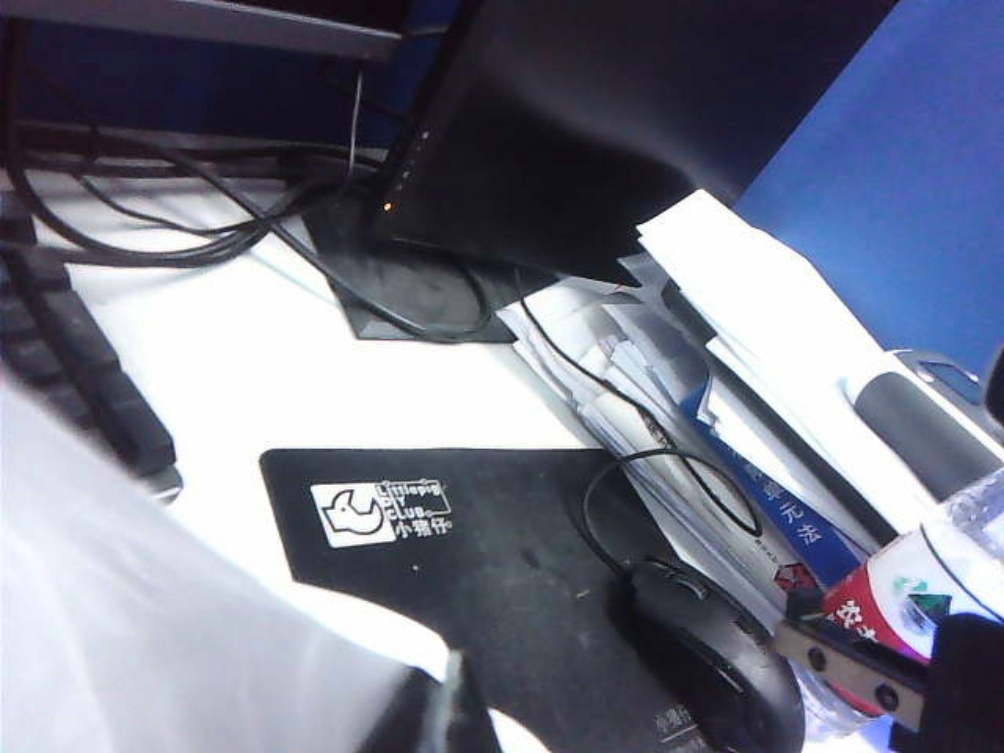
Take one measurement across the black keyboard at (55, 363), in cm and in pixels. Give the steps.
Physical size: about 3.1 cm
Edge pixels: (25, 383), (102, 334)
Size in the image = sqrt((102 - 25)^2 + (383 - 334)^2) = 91 px
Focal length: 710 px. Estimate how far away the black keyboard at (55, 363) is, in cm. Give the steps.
Depth = focal length * physical size / size in the image = 710 * 3.1 / 91 = 24.2 cm
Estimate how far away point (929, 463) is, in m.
0.416
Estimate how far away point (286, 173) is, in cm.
49.6
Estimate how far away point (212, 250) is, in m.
0.398
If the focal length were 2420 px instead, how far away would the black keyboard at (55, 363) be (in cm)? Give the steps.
Depth = focal length * physical size / size in the image = 2420 * 3.1 / 91 = 82.4 cm
